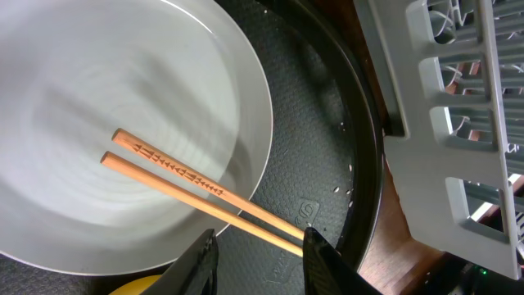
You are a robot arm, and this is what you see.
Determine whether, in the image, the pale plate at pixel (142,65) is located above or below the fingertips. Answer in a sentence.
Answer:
The pale plate at pixel (142,65) appears above the fingertips in the image.
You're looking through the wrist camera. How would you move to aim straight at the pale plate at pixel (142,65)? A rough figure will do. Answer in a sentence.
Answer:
The planar move that aligns the end effector with the pale plate at pixel (142,65) is 8 cm left and 4 cm up.
